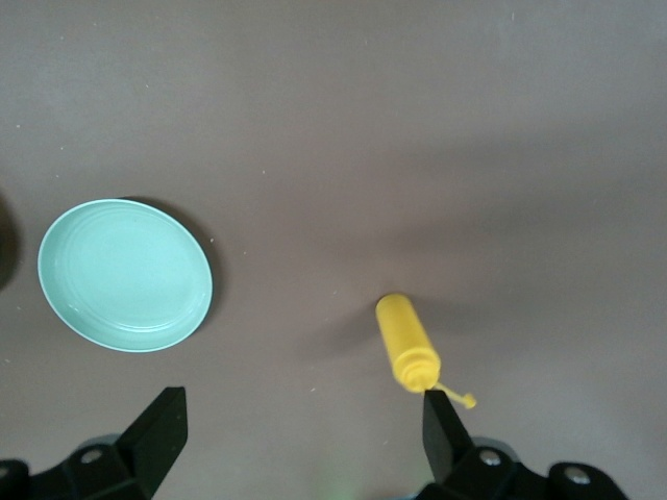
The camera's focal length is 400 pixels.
<question>Work out which of the spot at 83,58 and the spot at 44,410 is closer to the camera.
A) the spot at 83,58
B) the spot at 44,410</question>
<answer>A</answer>
<question>Using depth, how far is the spot at 44,410 from the spot at 391,211?
A) 78.8 inches
B) 41.6 inches
C) 21.9 inches</question>
<answer>C</answer>
<question>What's the camera depth reading for the spot at 516,115?
A) 39.3 inches
B) 18.1 inches</question>
<answer>B</answer>
